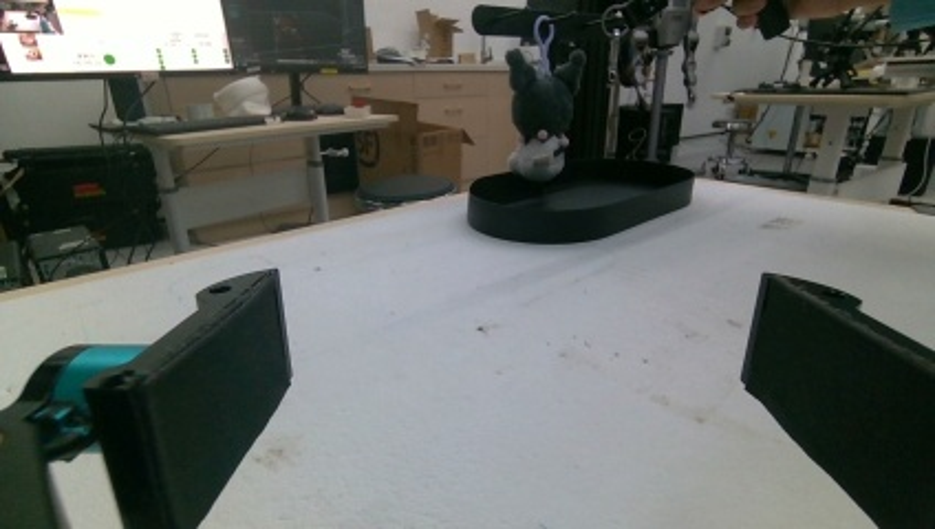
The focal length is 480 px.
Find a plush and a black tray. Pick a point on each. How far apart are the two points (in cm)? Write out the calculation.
Plush: at (543, 89), depth ≈ 46.7 cm
Black tray: at (585, 212), depth ≈ 40.0 cm
Offset across the image ≈ 13.0 cm
Depth offset = 46.7 - 40.0 = 6.7 cm
Total distance = √(offset across the image² + depth offset²) = √(13.0² + 6.7²) = 14.6 cm
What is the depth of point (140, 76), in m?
1.412
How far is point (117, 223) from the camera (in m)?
2.140
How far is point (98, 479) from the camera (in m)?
0.175
